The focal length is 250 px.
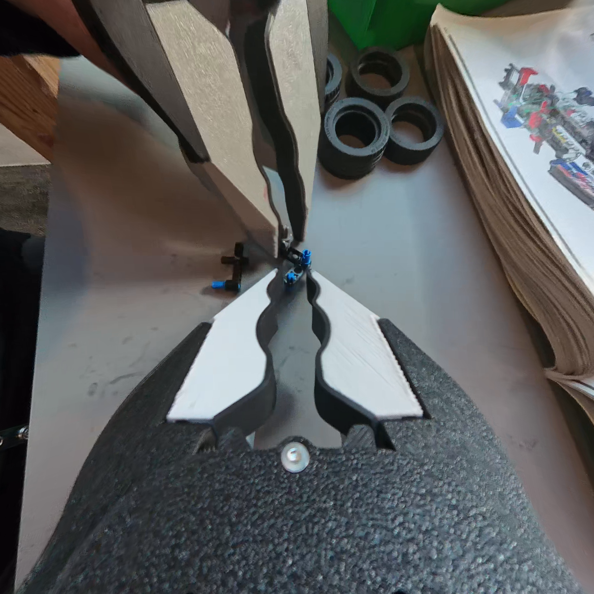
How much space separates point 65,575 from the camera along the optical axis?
3.8 cm

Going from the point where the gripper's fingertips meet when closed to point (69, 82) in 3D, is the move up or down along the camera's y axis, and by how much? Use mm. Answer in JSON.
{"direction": "up", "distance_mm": 134}

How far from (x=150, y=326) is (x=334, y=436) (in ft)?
0.410

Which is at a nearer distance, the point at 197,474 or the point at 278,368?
the point at 197,474

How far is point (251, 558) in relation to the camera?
0.039 metres

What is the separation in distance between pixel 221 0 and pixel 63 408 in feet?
0.685

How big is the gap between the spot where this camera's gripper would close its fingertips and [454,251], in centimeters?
10.9

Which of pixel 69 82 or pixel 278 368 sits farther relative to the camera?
pixel 69 82

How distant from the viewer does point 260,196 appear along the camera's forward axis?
0.116m

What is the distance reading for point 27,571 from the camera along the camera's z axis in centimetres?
12.3

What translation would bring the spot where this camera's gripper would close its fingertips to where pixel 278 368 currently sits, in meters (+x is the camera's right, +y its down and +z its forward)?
(-0.011, 0.056, -0.005)

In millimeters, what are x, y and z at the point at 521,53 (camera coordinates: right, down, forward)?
(163, -176, 181)

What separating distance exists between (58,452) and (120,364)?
53 mm

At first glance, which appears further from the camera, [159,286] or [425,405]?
[159,286]

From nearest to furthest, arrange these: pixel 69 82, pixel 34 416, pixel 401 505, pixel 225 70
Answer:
1. pixel 401 505
2. pixel 225 70
3. pixel 34 416
4. pixel 69 82

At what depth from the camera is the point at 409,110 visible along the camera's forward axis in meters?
0.173

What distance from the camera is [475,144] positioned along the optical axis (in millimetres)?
166

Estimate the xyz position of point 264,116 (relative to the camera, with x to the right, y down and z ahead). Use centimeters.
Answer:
(-1.6, -8.6, 11.8)

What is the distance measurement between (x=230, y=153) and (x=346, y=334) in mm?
85

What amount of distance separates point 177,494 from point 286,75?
0.143 meters

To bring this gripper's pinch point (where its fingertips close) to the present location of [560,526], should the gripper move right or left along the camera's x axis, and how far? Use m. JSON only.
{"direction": "right", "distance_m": 0.148}

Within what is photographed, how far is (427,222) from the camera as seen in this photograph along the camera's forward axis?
0.170 metres

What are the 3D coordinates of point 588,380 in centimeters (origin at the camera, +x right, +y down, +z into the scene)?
(16.4, 4.7, 14.0)

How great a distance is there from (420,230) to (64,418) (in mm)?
241

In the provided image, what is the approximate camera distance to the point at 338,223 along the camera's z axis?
16.7cm

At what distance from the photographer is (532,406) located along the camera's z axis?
0.151 m

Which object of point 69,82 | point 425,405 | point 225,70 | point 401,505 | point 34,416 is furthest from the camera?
point 69,82
